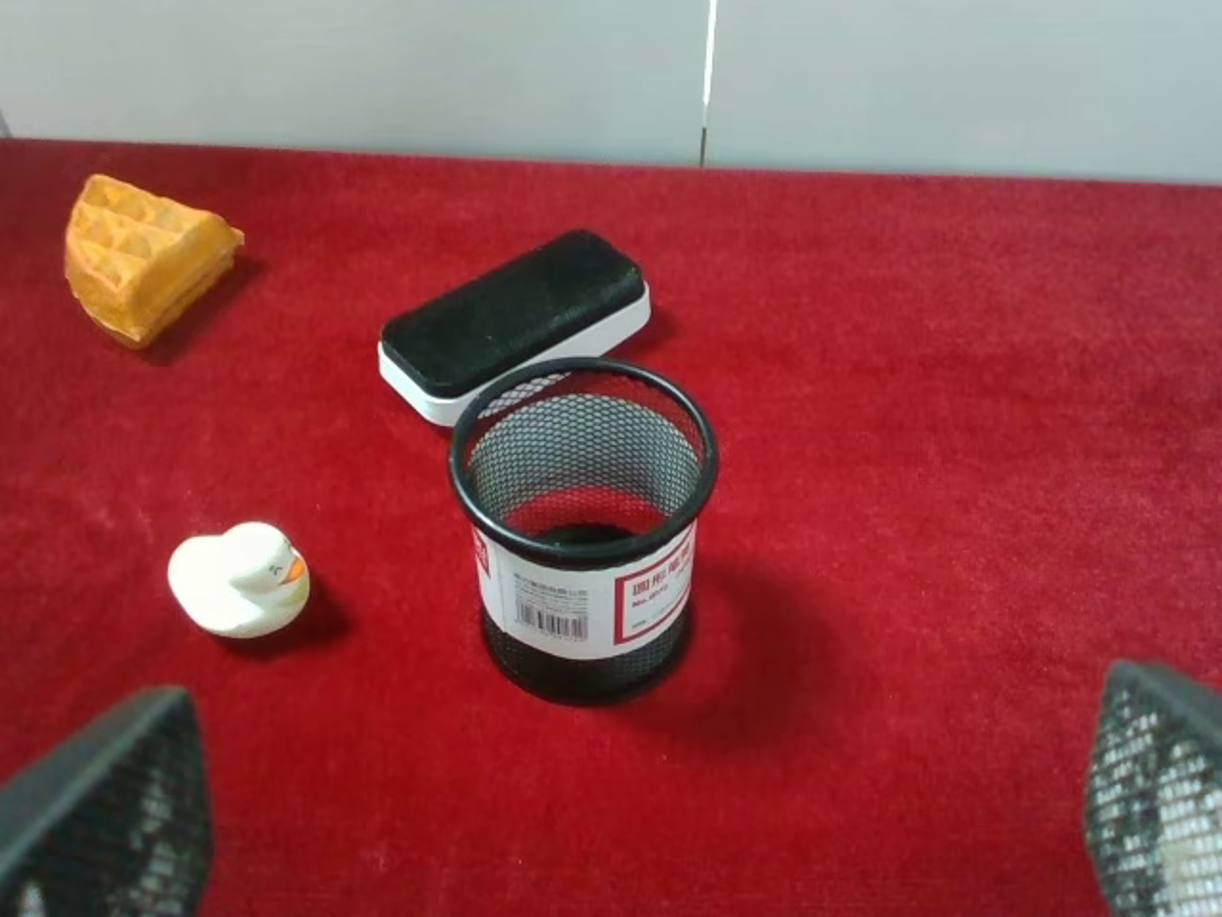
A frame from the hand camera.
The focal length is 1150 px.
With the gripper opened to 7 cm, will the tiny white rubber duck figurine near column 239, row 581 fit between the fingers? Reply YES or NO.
YES
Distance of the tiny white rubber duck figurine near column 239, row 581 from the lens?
0.423 m
